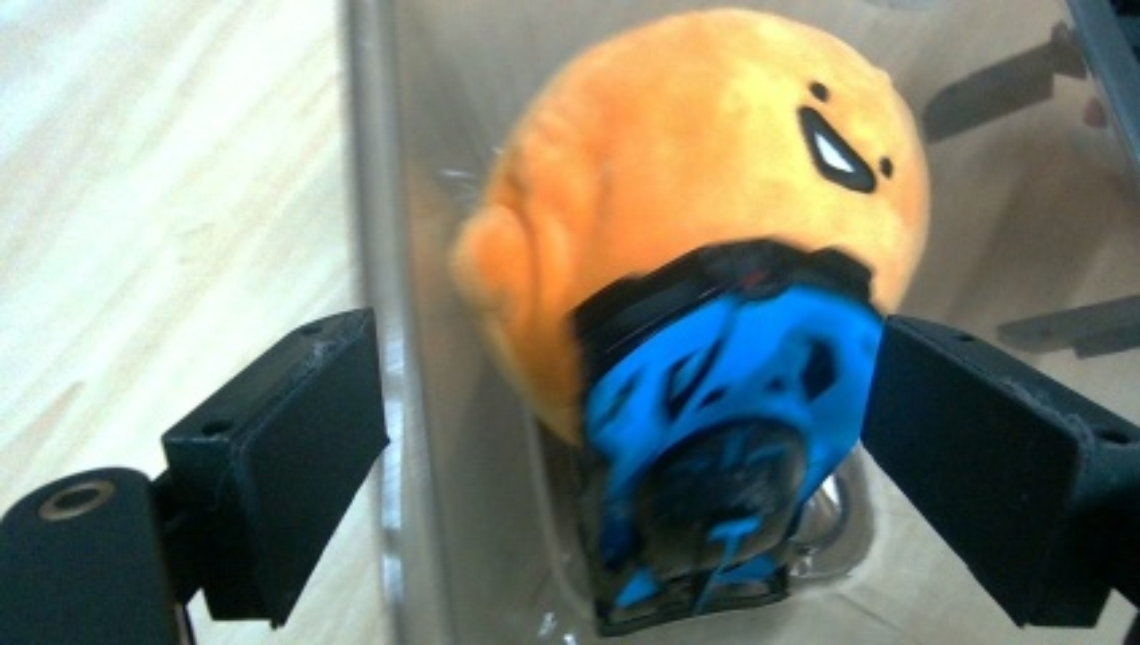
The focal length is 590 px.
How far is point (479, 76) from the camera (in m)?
0.27
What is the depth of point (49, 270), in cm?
26.0
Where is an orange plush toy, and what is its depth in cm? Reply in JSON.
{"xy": [719, 154], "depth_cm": 14.2}
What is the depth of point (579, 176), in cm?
15.5
